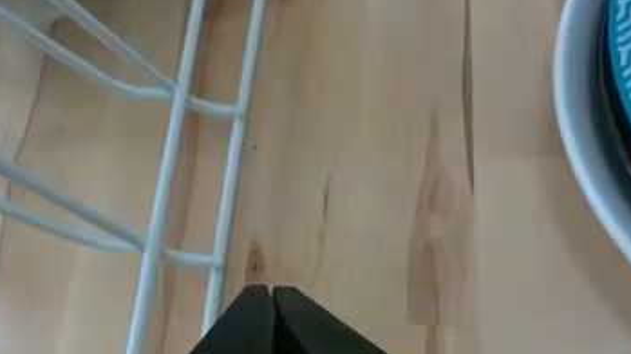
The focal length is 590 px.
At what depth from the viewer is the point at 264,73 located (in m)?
0.280

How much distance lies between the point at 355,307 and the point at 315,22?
137 mm

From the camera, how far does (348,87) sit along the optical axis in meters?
0.264

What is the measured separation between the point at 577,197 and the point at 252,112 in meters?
0.136

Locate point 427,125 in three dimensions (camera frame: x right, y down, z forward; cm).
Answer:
(4.4, -2.0, 24.7)

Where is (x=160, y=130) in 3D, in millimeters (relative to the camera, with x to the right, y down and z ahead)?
(-77, -23, 282)

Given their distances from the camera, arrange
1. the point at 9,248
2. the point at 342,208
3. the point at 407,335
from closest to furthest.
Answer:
the point at 407,335 → the point at 342,208 → the point at 9,248

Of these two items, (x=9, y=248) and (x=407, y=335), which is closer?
(x=407, y=335)

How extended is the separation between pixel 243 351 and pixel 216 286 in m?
0.169

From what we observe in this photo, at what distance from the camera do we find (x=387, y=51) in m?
0.266

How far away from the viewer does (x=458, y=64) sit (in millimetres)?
255

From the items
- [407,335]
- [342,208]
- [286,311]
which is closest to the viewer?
[286,311]

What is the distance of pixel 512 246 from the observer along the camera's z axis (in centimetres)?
21.9

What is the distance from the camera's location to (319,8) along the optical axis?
28.7 centimetres

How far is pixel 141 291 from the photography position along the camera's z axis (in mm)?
248

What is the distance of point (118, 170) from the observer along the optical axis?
0.279m

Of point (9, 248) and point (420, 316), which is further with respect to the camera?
point (9, 248)

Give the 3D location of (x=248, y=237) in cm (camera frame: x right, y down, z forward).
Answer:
(-2.9, 2.6, 24.6)

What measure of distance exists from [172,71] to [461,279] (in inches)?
6.78

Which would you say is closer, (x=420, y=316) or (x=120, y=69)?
(x=420, y=316)

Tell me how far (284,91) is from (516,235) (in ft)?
0.381

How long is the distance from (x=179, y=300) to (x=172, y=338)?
0.053ft

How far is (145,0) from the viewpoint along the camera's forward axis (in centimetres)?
32.2
